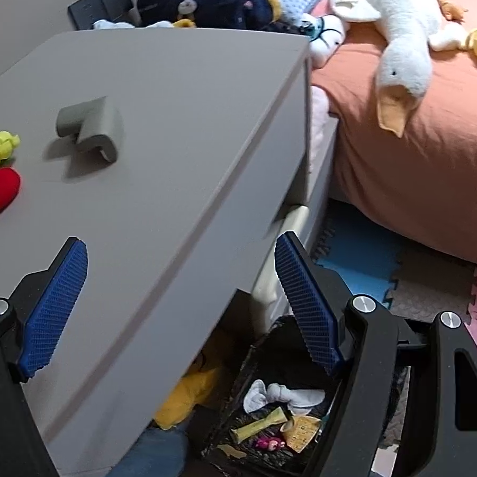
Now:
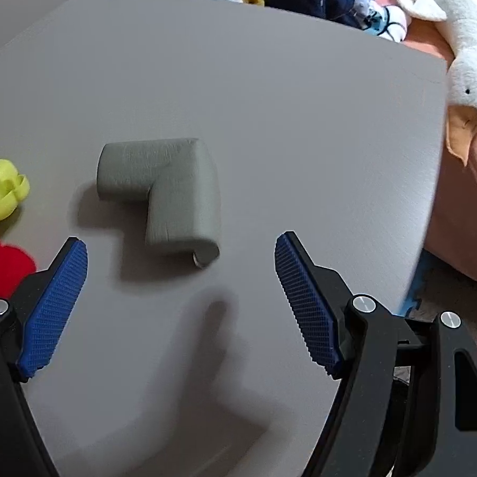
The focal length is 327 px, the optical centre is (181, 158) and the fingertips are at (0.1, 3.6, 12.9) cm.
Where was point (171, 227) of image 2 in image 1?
[88, 133]
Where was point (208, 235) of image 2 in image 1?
[106, 134]
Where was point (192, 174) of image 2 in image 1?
[101, 110]
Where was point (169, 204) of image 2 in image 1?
[88, 124]
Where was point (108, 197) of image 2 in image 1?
[62, 132]
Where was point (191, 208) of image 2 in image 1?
[99, 124]
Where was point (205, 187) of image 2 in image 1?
[109, 116]
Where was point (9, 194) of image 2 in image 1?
[7, 142]
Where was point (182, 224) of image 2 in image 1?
[93, 130]
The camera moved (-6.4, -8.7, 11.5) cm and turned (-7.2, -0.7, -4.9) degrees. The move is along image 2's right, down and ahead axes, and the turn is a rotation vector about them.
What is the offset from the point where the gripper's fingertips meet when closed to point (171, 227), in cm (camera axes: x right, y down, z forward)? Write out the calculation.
Match in image 1: (88, 133)
Lens distortion: small
With the camera's turn undone = (88, 133) rotated by (7.2, 0.7, 4.9) degrees = (95, 83)
Parallax in y = 83 - 227 = -144 px
Pixels from centre = 83 - 158 = -75 px
Depth = (focal length * move down - pixels from centre * move ahead) / parallax = (327 * (-8.7) - (-75) * 11.5) / (-144) = (-2844.9 - (-862.5)) / (-144) = -1982.4 / (-144) = 13.8 cm
Right of the camera = (x - centre x) * depth / focal length = (171 - 181) * 13.8 / 327 = -0.4 cm
Down from the camera = (y - centre y) * depth / focal length = (227 - 158) * 13.8 / 327 = 2.9 cm
From the fingertips = (right, down, depth) - fingertips = (-0.4, 2.9, 13.8) - (0.1, 3.6, 12.9) = (-0.5, -0.7, 0.9) cm
Is that point where the fingertips would close? maybe
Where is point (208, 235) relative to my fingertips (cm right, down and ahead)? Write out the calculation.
Match in image 1: (106, 134)
Lens distortion: small
With the camera's turn undone = (106, 134) rotated by (7.2, 0.7, 4.9) degrees = (113, 86)
Parallax in y = 86 - 235 = -149 px
Pixels from centre = 86 - 158 = -72 px
Depth = (focal length * move down - pixels from centre * move ahead) / parallax = (327 * (-8.7) - (-72) * 11.5) / (-149) = (-2844.9 - (-828)) / (-149) = -2016.9 / (-149) = 13.5 cm
Right of the camera = (x - centre x) * depth / focal length = (208 - 181) * 13.5 / 327 = 1.1 cm
Down from the camera = (y - centre y) * depth / focal length = (235 - 158) * 13.5 / 327 = 3.2 cm
From the fingertips = (right, down, depth) - fingertips = (1.1, 3.2, 13.5) - (0.1, 3.6, 12.9) = (1.0, -0.4, 0.6) cm
Is that point where the fingertips would close? maybe
